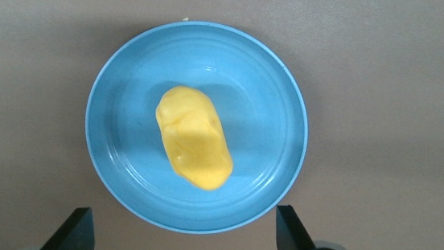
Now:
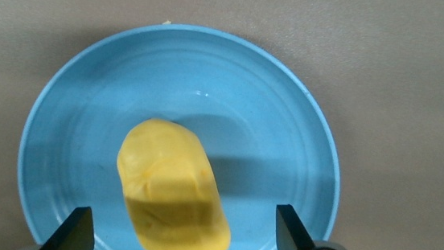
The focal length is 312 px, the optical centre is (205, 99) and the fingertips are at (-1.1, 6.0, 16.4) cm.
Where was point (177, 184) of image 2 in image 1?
[197, 127]
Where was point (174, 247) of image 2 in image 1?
[195, 168]
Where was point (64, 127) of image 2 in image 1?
[114, 95]
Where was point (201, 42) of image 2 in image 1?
[210, 32]
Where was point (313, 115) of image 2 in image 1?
[289, 82]
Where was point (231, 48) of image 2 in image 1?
[232, 37]
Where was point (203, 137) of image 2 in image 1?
[213, 99]
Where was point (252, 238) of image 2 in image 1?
[249, 173]
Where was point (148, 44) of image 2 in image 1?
[172, 35]
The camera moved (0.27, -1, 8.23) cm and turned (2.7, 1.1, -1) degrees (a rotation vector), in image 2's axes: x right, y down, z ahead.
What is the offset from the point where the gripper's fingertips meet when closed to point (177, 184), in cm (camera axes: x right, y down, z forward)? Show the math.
Match in image 1: (197, 127)
Lens distortion: small
Corrected for the turn = (197, 127) rotated by (-2.7, -1.1, 1) degrees = (190, 142)
Shift in y = 142 - 184 = -42 px
Pixels from centre = 142 - 99 = 43 px
Depth = (focal length × move down - pixels from centre × move ahead) / shift = (312 × (-1) - 43 × 8.23) / (-42) = (-312 - 353.89) / (-42) = -665.89 / (-42) = 15.9 cm
Right of the camera = (x - centre x) × depth / focal length = (177 - 205) × 15.9 / 312 = -1.4 cm
Down from the camera = (y - centre y) × depth / focal length = (184 - 99) × 15.9 / 312 = 4.3 cm
From the fingertips = (right, down, depth) - fingertips = (-1.4, 4.3, 15.9) - (-1.1, 6.0, 16.4) = (-0.3, -1.7, -0.5) cm
Between the fingers? maybe
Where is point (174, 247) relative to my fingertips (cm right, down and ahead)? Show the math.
Match in image 1: (195, 168)
Lens distortion: small
Corrected for the turn = (195, 168) rotated by (-2.7, -1.1, 1) degrees = (187, 183)
Shift in y = 183 - 247 = -64 px
Pixels from centre = 183 - 99 = 84 px
Depth = (focal length × move down - pixels from centre × move ahead) / shift = (312 × (-1) - 84 × 8.23) / (-64) = (-312 - 691.32) / (-64) = -1003.32 / (-64) = 15.7 cm
Right of the camera = (x - centre x) × depth / focal length = (174 - 205) × 15.7 / 312 = -1.6 cm
Down from the camera = (y - centre y) × depth / focal length = (247 - 99) × 15.7 / 312 = 7.4 cm
From the fingertips = (right, down, depth) - fingertips = (-1.6, 7.4, 15.7) - (-1.1, 6.0, 16.4) = (-0.5, 1.4, -0.7) cm
Between the fingers? maybe
